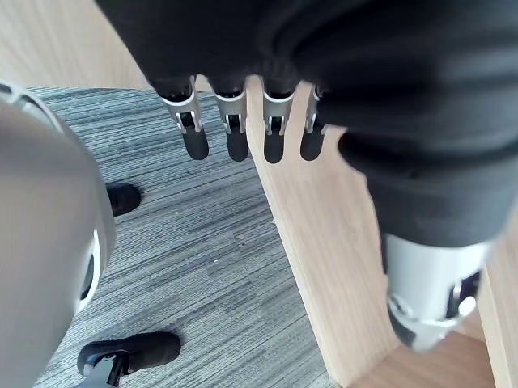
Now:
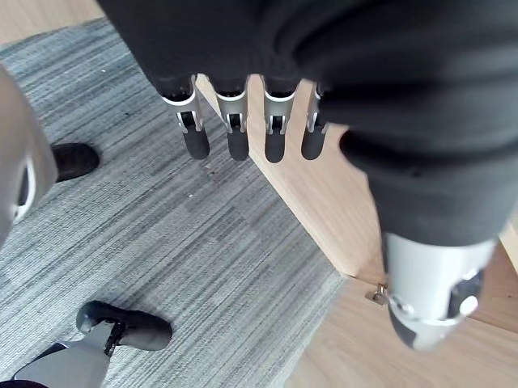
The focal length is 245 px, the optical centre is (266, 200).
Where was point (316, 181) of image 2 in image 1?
[334, 281]
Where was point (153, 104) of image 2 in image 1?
[213, 170]
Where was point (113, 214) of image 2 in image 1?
[140, 261]
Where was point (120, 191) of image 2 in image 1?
[155, 241]
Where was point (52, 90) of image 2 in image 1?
[132, 135]
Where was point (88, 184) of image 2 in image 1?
[130, 227]
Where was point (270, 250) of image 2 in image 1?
[271, 334]
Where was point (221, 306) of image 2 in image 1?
[205, 382]
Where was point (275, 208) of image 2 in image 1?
[288, 293]
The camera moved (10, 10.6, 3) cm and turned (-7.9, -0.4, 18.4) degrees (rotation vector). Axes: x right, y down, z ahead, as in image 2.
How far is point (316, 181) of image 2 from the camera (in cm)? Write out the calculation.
In image 1: (334, 281)
Lens distortion: small
With the camera's turn undone = (334, 281) rotated by (7.9, 0.4, -18.4) degrees = (350, 221)
Disparity in y = 221 - 181 = 40 px
Pixels from centre = 221 - 200 = 21 px
Depth = (focal length × move down - pixels from centre × move ahead) / disparity = (245 × 10.6 - 21 × 3) / 40 = (2597 - 63) / 40 = 2534 / 40 = 63.4 cm
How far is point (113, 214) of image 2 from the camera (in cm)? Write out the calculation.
In image 1: (140, 261)
Lens distortion: small
With the camera's turn undone = (140, 261) rotated by (7.9, 0.4, -18.4) degrees = (166, 261)
Disparity in x = 166 - 113 = 53 px
Pixels from centre = 166 - 266 = -100 px
Depth = (focal length × move right - pixels from centre × move ahead) / disparity = (245 × 10 - (-100) × 3) / 53 = (2450 - (-300)) / 53 = 2750 / 53 = 51.9 cm
